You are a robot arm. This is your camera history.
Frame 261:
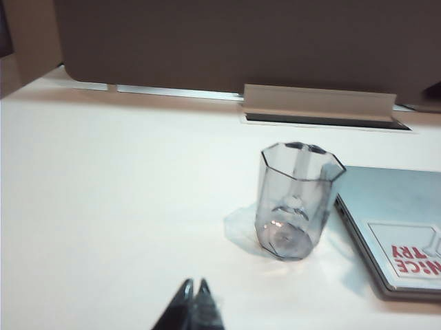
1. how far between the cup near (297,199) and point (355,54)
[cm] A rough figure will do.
57
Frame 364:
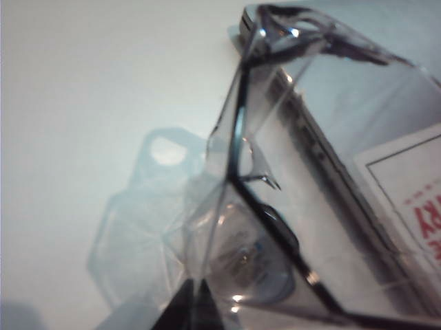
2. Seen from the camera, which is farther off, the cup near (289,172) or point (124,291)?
cup near (289,172)
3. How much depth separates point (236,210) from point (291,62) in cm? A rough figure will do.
4
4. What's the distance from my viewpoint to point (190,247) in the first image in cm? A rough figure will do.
33
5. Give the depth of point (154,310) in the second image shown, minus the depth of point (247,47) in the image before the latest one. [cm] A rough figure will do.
-57
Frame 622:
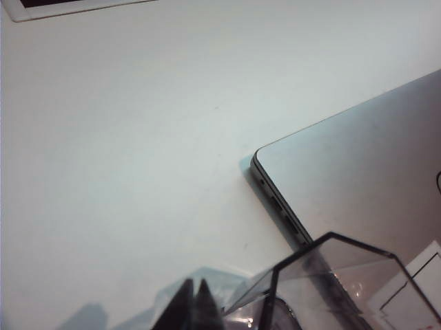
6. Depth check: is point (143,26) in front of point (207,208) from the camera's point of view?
Nope
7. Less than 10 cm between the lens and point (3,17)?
Nope
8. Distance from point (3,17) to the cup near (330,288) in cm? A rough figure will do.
34
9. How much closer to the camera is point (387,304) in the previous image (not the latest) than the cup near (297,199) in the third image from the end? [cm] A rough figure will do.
12
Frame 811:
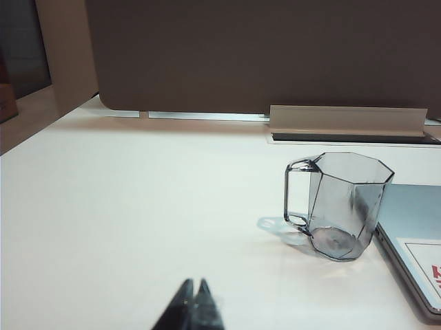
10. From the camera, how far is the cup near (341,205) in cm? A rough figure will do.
32
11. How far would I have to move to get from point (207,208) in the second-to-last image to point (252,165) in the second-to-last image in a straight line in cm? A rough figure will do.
5
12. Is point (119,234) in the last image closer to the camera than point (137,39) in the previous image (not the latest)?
Nope
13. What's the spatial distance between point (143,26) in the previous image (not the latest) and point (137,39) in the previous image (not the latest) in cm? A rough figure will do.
2
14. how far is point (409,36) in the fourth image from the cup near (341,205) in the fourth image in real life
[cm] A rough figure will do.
56
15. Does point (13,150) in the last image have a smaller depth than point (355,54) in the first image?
Yep
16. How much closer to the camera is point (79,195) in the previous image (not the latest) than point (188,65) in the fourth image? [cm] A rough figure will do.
52
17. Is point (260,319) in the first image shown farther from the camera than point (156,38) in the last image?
Nope
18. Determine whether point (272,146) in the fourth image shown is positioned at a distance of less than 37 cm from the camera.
Nope
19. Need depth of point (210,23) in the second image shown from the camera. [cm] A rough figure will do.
24
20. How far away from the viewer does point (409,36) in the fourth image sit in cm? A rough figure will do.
68
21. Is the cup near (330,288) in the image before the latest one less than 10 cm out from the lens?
Nope
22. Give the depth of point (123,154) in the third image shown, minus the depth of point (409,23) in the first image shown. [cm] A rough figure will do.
-46
